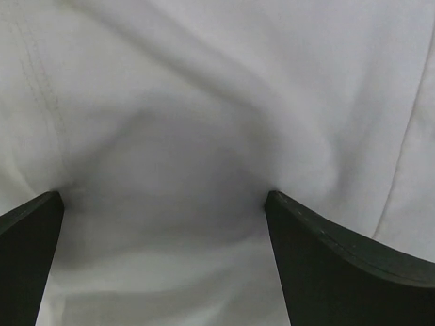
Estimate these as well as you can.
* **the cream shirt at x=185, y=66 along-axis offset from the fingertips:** 1.1 in.
